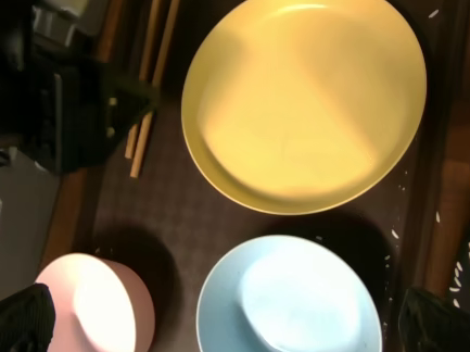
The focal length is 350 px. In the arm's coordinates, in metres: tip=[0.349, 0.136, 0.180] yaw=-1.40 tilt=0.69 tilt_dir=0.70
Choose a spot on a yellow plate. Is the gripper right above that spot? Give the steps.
Yellow plate: pixel (304, 95)
Going straight down, the gripper lands at: (317, 270)
Offset right in the picture ~ -0.006 m
Offset up in the picture ~ 0.137 m
Picture right, in the arm's axes = (cos(yaw), sin(yaw)) = (cos(-1.40), sin(-1.40)) = (0.170, -0.985)
Picture up, in the arm's axes = (-sin(yaw), cos(yaw)) = (0.985, 0.170)
Move = offset right * picture right + offset up * picture up = -0.006 * (0.170, -0.985) + 0.137 * (0.985, 0.170) = (0.134, 0.029) m
New position = tip + move = (0.349, 0.136) + (0.134, 0.029) = (0.483, 0.165) m
Length of the move = sqrt(0.134**2 + 0.029**2) = 0.137 m
Lined up (within 0.02 m)? 0.137 >= 0.02, so no
